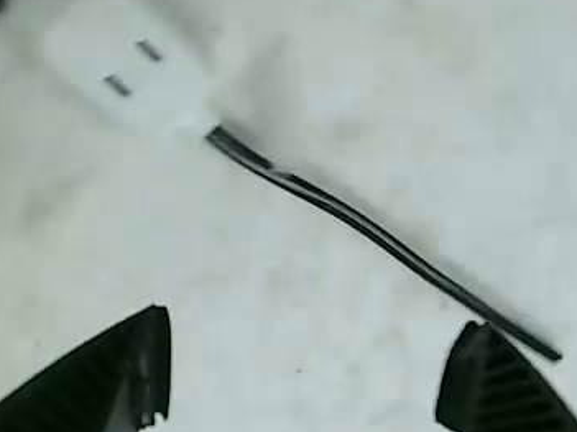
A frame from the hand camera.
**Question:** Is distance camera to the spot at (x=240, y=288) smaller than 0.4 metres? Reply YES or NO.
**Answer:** YES.

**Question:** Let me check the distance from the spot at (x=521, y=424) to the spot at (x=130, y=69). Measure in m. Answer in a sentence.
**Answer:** Going straight from the spot at (x=521, y=424) to the spot at (x=130, y=69) covers 0.152 metres.

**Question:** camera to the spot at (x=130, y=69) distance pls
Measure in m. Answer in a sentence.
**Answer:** From the lens, the spot at (x=130, y=69) is about 0.216 metres away.

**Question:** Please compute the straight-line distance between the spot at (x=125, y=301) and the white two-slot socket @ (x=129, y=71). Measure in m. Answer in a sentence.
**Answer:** The segment joining the spot at (x=125, y=301) and the white two-slot socket @ (x=129, y=71) has a length of 0.073 metres.

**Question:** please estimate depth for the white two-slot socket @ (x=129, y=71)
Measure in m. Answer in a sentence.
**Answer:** The camera depth at the white two-slot socket @ (x=129, y=71) is 0.216 metres.

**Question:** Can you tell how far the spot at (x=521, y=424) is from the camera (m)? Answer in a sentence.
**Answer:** The photo places the spot at (x=521, y=424) at a depth of 0.107 metres.

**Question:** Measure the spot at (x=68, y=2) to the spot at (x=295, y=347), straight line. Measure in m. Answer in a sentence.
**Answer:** The spot at (x=68, y=2) and the spot at (x=295, y=347) sit about 0.129 metres from each other.

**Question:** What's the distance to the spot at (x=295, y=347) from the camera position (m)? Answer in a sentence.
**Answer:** The spot at (x=295, y=347) appears at a camera distance of 0.247 metres.

